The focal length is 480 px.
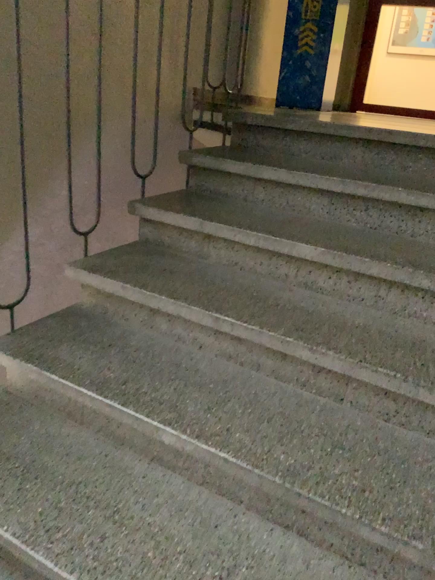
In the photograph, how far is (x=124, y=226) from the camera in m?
2.53

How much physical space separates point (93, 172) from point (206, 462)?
1449mm

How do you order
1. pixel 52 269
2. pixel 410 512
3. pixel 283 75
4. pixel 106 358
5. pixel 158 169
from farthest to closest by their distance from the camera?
pixel 283 75 > pixel 158 169 > pixel 52 269 > pixel 106 358 > pixel 410 512

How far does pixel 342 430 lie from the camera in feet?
3.84

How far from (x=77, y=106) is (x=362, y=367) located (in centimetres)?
151

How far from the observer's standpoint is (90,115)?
80.1 inches

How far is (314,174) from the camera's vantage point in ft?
5.76

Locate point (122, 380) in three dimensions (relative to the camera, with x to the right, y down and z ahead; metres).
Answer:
(-0.25, 0.26, 1.28)

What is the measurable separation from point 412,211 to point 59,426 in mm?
1278

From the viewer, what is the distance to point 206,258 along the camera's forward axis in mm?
1694

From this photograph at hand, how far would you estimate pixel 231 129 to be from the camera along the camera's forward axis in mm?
2152

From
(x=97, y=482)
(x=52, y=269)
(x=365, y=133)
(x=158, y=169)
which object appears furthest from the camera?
(x=158, y=169)

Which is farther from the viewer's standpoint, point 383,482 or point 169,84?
point 169,84

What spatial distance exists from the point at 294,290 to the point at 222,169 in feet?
2.06

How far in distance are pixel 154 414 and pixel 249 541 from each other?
35 cm

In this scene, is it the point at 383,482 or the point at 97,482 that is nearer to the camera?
the point at 383,482

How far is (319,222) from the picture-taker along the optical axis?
66.4 inches

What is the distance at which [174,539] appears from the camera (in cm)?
104

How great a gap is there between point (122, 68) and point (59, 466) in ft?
5.65

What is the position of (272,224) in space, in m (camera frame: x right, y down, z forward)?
(0.19, -0.21, 1.70)

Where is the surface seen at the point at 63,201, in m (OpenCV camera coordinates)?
(-0.64, -0.34, 2.01)

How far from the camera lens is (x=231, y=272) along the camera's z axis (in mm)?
1625

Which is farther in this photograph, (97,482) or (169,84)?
(169,84)
